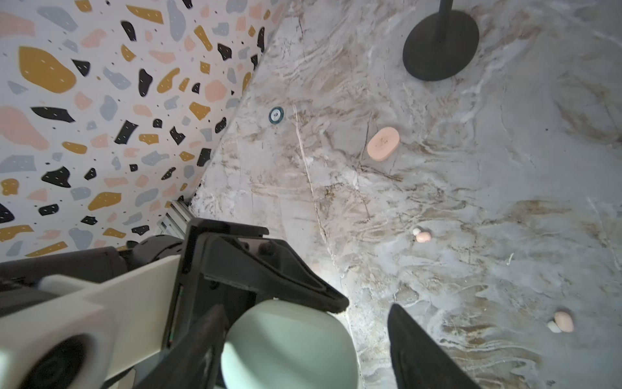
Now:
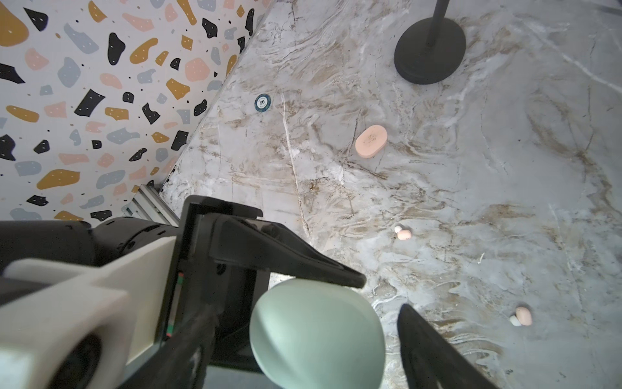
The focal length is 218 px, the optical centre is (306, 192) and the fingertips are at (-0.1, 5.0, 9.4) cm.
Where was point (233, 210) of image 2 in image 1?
[230, 229]
